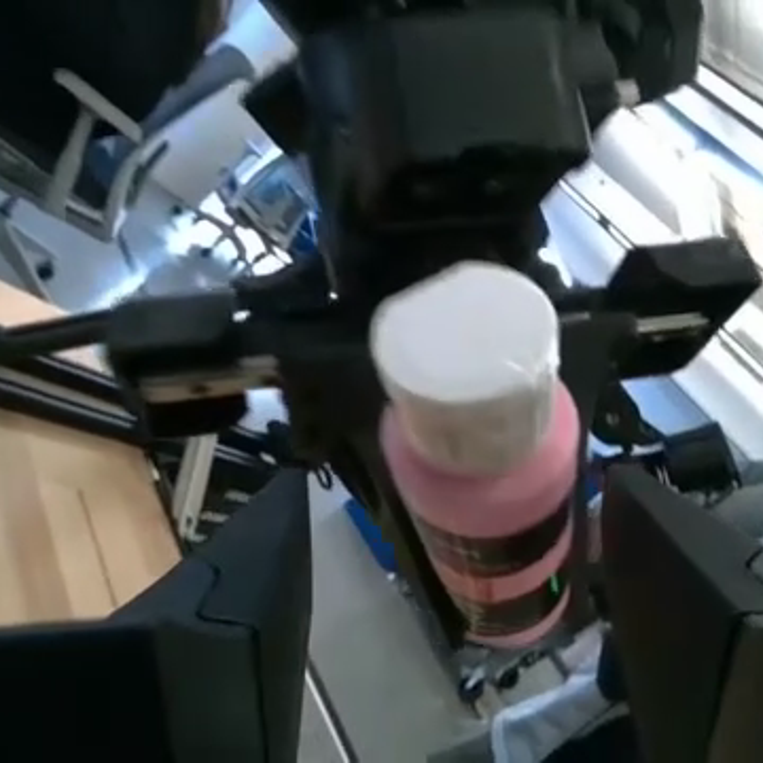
**Question:** Determine whether the white cap is narrower than 0.055 metres.
[a] Yes
[b] No
**Answer:** a

**Question:** How wide does the pink bottle measure?
[a] 0.03 metres
[b] 0.01 metres
**Answer:** a

**Question:** From the camera, how far is the pink bottle?
[a] 0.09 metres
[b] 0.07 metres
**Answer:** a

